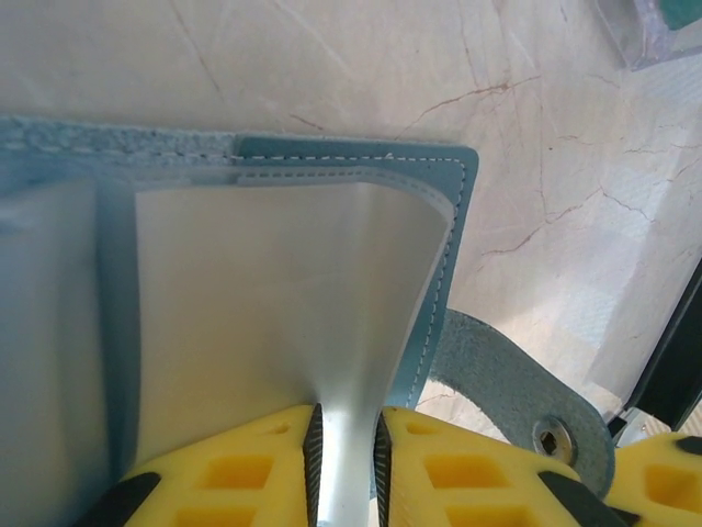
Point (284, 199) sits 67 mm from the camera.
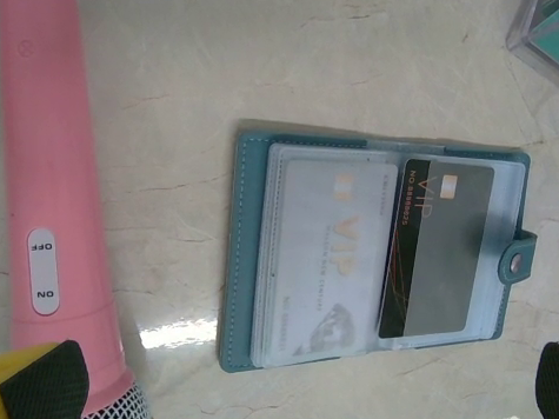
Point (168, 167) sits 180 mm from the camera.
